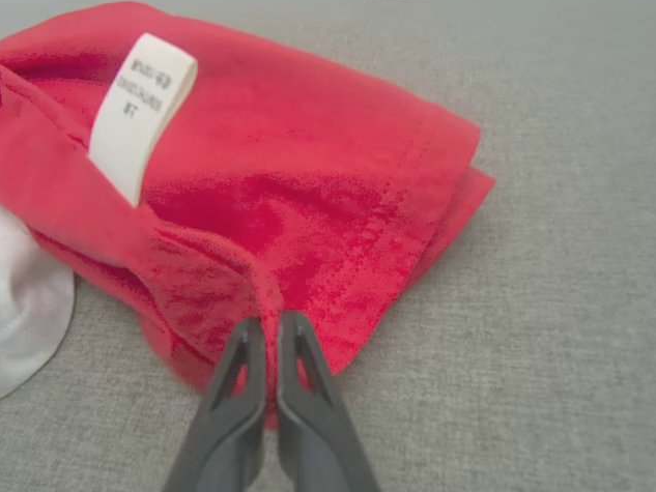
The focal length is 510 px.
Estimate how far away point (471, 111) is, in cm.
20.4
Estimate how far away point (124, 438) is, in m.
0.14
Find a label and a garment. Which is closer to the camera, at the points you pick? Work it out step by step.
Label: pixel (142, 114), depth ≈ 10.7 cm
Garment: pixel (264, 150), depth ≈ 14.1 cm
Comparison: 10.7 < 14.1
Answer: label
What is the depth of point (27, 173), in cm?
15.0
